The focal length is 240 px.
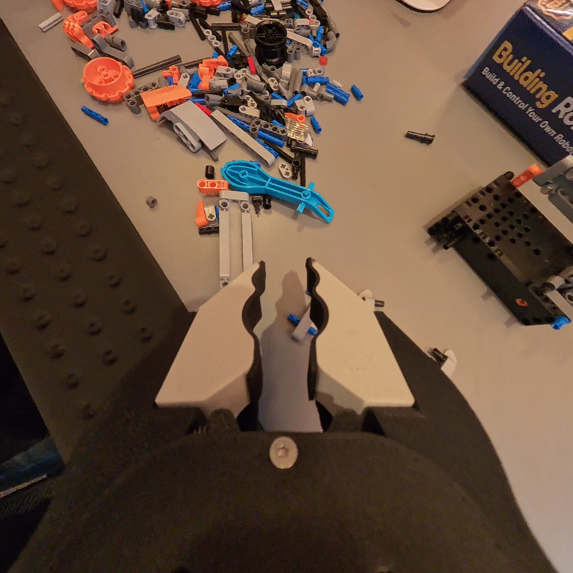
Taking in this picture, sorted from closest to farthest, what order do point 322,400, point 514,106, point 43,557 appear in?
point 43,557
point 322,400
point 514,106

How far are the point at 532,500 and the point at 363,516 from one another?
218 millimetres

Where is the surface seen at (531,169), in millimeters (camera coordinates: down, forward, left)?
(-85, 175, -179)

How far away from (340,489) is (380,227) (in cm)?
19.3

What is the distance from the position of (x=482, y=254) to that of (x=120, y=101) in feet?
1.081

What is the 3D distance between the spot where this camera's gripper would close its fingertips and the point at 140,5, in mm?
302

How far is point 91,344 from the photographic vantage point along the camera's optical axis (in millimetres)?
150

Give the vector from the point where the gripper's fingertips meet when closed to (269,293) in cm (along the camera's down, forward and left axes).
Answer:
(2.0, 3.1, 1.3)

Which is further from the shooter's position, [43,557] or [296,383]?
[296,383]

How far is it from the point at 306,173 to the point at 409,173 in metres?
0.092

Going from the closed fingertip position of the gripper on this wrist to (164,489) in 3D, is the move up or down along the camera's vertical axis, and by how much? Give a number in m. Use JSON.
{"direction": "down", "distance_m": 0.052}

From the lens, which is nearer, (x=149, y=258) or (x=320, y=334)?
(x=320, y=334)

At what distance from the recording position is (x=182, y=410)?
0.061m

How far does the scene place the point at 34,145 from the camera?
0.178 meters

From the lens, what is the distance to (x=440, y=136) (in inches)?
8.90

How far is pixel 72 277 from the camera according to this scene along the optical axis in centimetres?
15.8

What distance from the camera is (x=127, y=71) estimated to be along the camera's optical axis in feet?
0.695

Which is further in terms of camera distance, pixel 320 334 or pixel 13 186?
pixel 13 186

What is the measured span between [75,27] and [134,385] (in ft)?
1.063

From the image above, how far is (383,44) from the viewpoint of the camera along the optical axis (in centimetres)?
24.8

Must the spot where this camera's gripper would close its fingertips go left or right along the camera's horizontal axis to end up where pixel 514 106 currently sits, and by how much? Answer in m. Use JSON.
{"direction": "right", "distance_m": 0.205}

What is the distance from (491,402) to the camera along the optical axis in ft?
0.570

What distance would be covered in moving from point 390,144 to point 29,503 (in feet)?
1.499

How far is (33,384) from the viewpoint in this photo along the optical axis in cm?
14.3

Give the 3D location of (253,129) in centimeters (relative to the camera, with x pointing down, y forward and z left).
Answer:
(-13.7, 21.0, 2.9)

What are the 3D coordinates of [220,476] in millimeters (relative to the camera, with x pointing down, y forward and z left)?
(36, 46, 13)

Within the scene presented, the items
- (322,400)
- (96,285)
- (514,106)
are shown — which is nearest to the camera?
(322,400)
